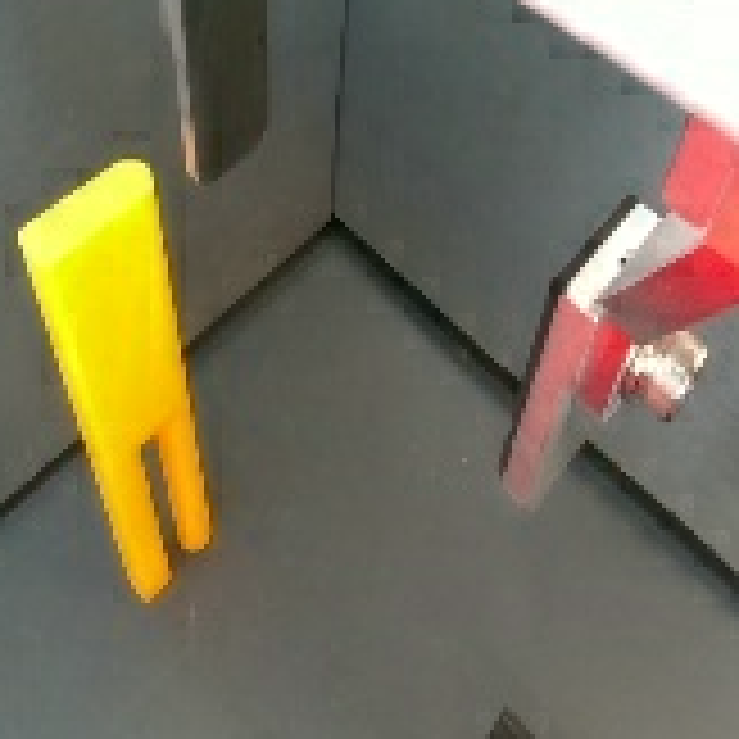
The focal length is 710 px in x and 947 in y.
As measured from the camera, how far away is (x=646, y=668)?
300 millimetres

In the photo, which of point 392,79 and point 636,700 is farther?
point 392,79

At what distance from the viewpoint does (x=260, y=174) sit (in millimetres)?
387

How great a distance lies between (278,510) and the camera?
32.7 centimetres

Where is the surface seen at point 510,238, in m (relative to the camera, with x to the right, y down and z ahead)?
(0.070, -0.049, 0.368)

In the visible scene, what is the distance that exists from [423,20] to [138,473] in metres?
0.25

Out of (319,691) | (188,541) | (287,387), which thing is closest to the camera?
(319,691)

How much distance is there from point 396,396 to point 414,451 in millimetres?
27

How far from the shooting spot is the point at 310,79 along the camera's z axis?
405mm

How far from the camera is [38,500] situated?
1.051 feet

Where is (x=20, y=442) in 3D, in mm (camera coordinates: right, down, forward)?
(-160, 25, 314)

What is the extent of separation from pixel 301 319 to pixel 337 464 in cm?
7.4

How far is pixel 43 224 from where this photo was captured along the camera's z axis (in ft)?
0.63

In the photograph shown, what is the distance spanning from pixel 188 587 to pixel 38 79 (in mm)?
187

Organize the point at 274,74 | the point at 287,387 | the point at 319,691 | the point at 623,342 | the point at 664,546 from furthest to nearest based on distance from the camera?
the point at 274,74, the point at 287,387, the point at 664,546, the point at 319,691, the point at 623,342

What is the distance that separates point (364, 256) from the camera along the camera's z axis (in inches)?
16.28

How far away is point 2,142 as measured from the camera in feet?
1.02

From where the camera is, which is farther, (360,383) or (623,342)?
(360,383)

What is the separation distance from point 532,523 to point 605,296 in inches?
9.43

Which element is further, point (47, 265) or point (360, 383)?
point (360, 383)

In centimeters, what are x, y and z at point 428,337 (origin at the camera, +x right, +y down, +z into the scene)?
(3.1, -1.2, 38.6)

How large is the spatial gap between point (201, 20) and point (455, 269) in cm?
26.4

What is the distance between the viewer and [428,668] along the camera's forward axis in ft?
0.96
